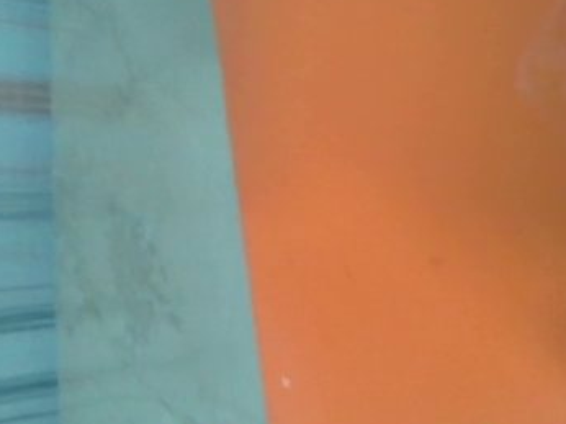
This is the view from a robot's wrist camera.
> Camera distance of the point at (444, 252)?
5.0 inches
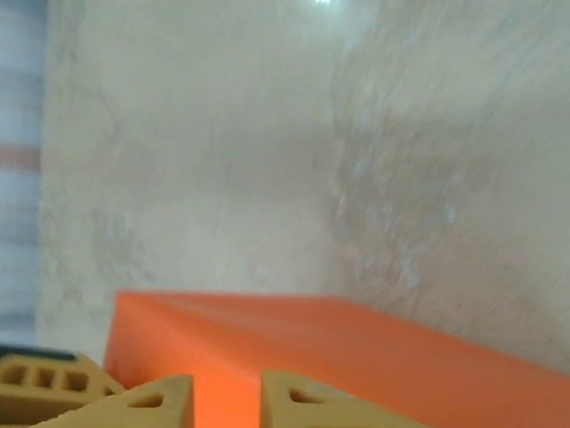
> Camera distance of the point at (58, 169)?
25.2 inches
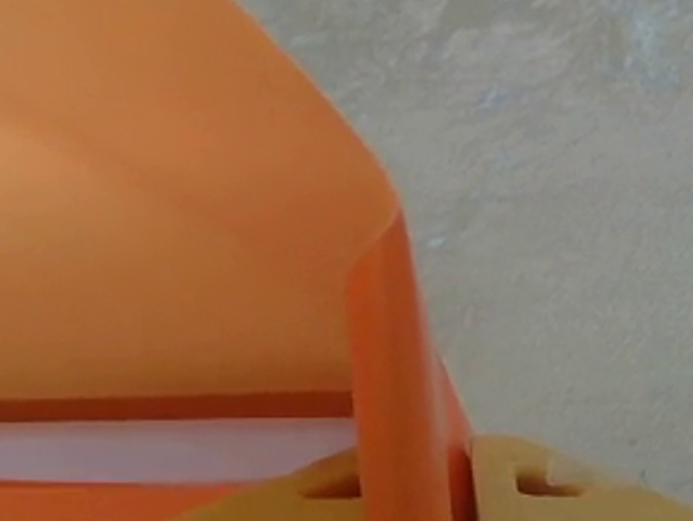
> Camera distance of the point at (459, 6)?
12.4 inches
